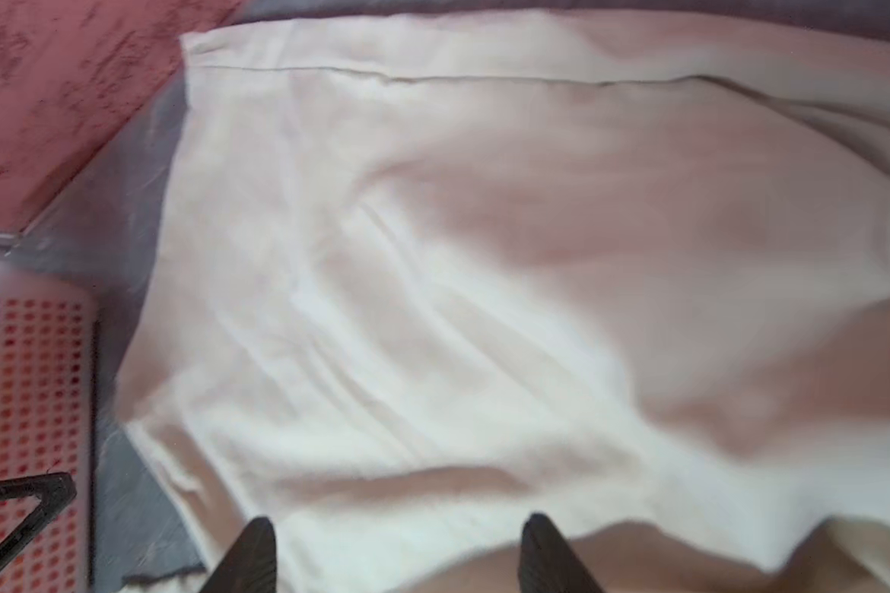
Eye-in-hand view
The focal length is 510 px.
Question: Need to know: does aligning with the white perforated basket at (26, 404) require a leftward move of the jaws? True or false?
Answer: true

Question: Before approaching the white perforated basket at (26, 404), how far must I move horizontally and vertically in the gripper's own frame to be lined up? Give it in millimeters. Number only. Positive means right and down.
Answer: (-297, 204)

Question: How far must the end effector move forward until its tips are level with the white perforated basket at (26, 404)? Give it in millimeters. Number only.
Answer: 266

